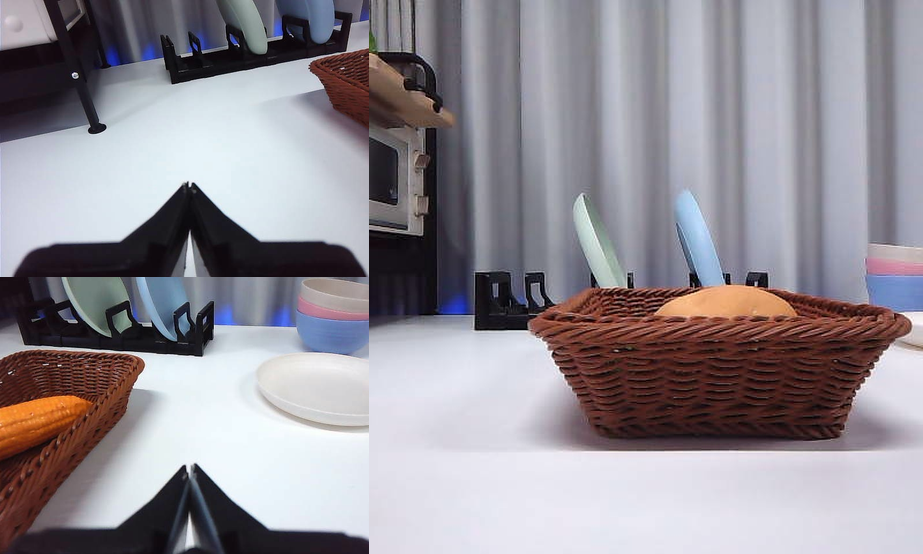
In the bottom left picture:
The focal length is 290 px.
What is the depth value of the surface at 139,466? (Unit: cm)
30.6
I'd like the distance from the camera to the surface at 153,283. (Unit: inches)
22.2
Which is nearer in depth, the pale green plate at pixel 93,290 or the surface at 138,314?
pale green plate at pixel 93,290
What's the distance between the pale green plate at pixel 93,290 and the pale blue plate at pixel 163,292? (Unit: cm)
14.8
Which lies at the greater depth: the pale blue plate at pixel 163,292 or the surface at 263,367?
pale blue plate at pixel 163,292
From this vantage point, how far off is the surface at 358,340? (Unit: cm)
48.5
